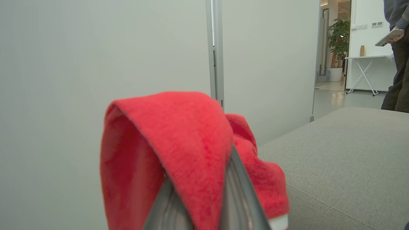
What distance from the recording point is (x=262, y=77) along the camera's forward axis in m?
0.997

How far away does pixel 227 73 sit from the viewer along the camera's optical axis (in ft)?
2.754

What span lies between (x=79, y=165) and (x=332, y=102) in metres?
3.745

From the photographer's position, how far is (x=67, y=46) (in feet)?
1.518

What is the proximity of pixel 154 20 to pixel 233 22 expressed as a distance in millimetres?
398

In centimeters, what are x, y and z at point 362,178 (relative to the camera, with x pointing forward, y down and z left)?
(43.9, 16.4, -40.5)

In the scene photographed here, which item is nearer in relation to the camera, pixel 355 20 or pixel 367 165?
pixel 367 165

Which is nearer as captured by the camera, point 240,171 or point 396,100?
point 240,171

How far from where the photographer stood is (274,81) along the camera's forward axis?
1.064 metres

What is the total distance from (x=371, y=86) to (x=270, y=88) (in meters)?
3.554

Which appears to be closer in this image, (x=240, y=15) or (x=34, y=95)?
(x=34, y=95)

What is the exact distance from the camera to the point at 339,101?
311.5cm

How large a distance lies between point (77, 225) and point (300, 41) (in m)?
1.513

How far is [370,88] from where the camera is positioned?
322.5 centimetres

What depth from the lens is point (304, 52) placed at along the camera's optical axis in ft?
3.940

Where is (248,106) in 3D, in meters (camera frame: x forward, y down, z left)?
(0.972, -0.052, -0.248)

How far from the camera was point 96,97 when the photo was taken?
0.534 m
